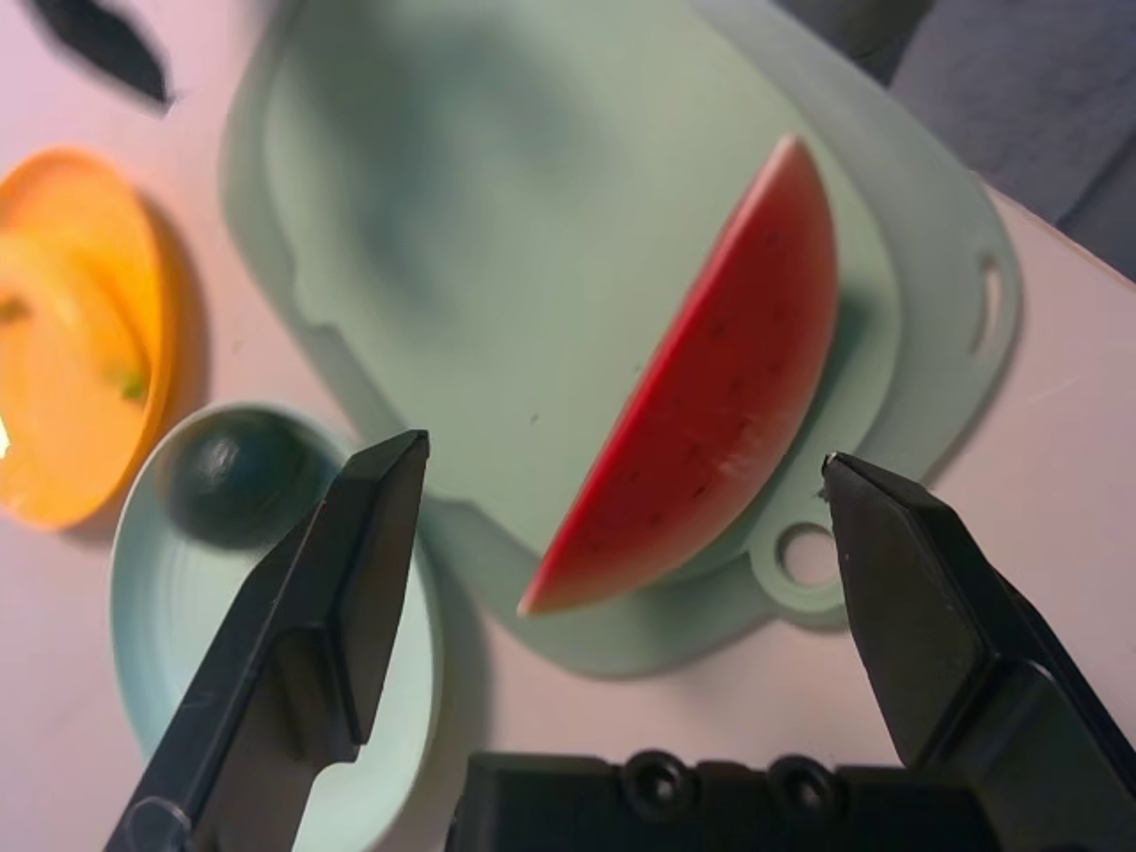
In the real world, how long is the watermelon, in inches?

4.7

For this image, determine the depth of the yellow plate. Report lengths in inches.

15.0

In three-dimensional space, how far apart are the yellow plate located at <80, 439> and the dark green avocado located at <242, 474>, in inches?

7.2

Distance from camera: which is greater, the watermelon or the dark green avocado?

dark green avocado

